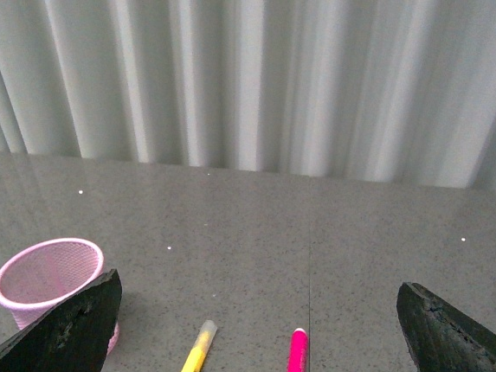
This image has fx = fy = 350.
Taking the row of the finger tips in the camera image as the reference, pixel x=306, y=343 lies below it.
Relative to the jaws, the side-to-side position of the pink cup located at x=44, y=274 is 7.5 inches left.
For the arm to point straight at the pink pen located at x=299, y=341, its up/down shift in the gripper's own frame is 8.3 inches down.
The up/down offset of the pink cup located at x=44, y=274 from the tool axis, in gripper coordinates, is 5.9 inches down.
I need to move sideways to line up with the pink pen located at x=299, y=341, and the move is 2.3 inches right.
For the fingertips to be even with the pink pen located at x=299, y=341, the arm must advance 6.1 inches.
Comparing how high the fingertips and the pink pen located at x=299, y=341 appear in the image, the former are higher.
